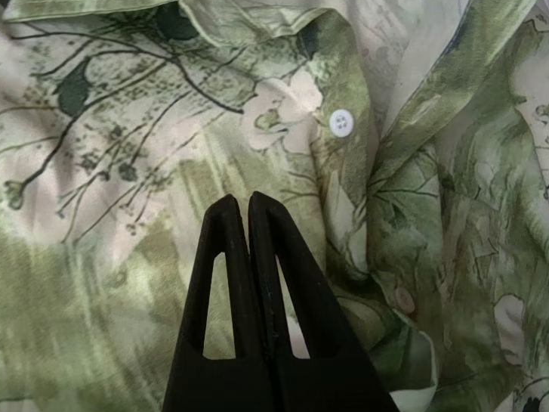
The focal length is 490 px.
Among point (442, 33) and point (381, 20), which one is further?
point (381, 20)

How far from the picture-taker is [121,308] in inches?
7.62

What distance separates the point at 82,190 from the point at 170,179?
0.127 feet

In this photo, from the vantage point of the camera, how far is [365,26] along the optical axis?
0.291 meters

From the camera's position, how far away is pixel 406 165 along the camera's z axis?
257mm

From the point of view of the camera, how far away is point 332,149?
0.228 metres

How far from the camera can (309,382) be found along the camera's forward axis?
3.17 inches

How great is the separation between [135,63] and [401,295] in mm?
156

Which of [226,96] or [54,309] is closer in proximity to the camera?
[54,309]

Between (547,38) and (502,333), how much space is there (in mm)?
190

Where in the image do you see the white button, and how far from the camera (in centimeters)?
(341, 121), 22.7 centimeters

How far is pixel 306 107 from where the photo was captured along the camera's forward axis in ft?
0.772

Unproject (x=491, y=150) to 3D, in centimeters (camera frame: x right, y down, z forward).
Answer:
(13.6, -3.5, 33.9)

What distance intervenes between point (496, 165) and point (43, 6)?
0.283m

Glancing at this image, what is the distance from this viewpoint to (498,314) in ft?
1.023

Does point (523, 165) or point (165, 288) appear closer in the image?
point (165, 288)

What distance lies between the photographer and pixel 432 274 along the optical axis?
251 millimetres

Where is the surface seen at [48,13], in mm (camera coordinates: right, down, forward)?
(-92, -78, 192)
